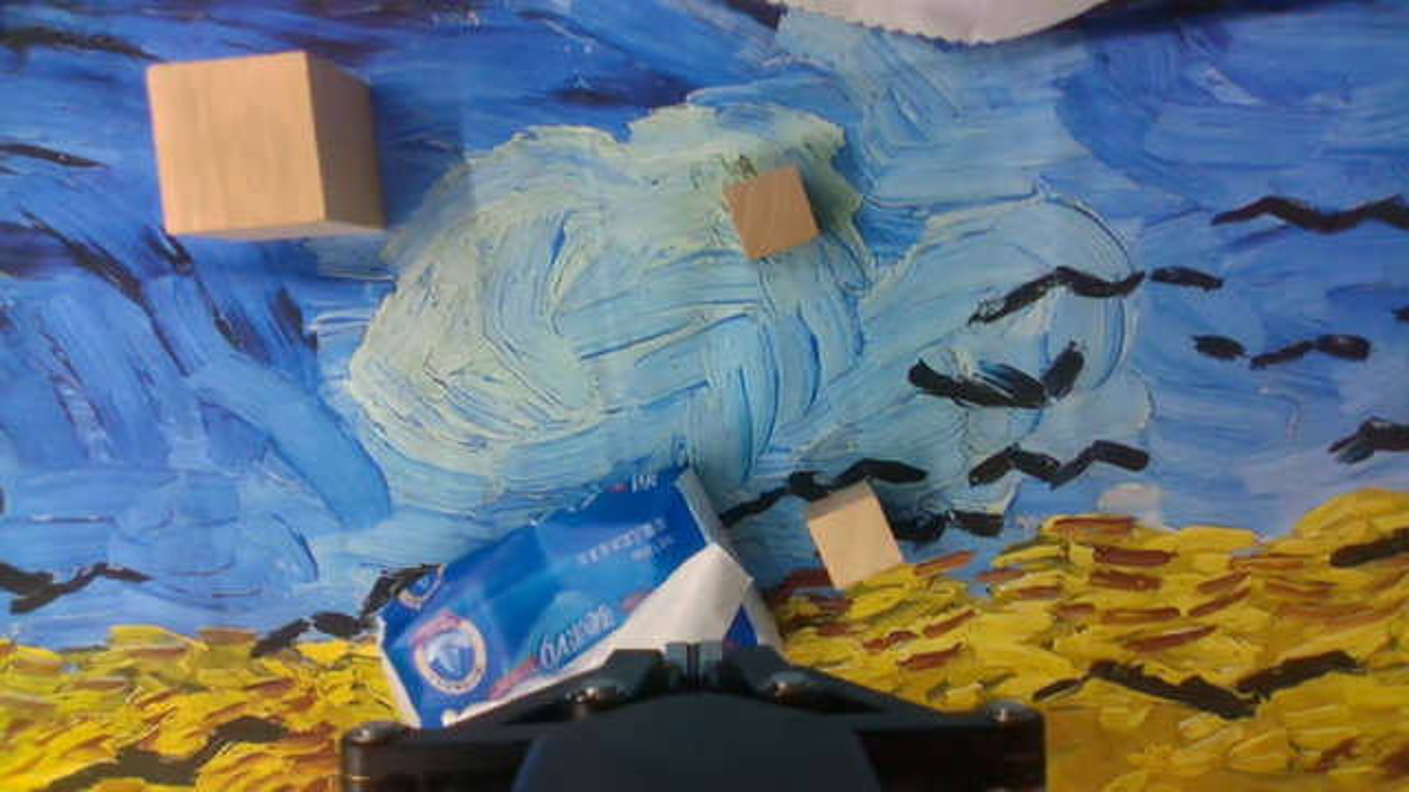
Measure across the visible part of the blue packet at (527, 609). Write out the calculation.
Real size ≈ 14.3 cm
Edge pixels: (388, 671), (721, 525)
Apparent size = √((721 - 388)² + (671 - 525)²) = 364 px
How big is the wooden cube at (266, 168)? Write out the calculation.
Real size ≈ 6.4 cm
Edge pixels: (257, 56), (273, 237)
Apparent size = √((273 - 257)² + (237 - 56)²) = 182 px
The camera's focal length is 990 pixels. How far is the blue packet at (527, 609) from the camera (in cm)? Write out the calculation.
Distance = focal length × real size / apparent size = 990 × 14.3 / 364 = 38.9 cm
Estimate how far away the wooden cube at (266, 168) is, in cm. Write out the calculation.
Distance = focal length × real size / apparent size = 990 × 6.4 / 182 = 34.8 cm
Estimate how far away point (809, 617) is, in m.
0.427
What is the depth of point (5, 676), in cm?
43.7
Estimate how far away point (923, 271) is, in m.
0.411
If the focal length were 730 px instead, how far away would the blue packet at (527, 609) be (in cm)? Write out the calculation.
Distance = focal length × real size / apparent size = 730 × 14.3 / 364 = 28.7 cm
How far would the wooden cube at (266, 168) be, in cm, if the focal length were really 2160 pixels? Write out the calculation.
Distance = focal length × real size / apparent size = 2160 × 6.4 / 182 = 76.0 cm
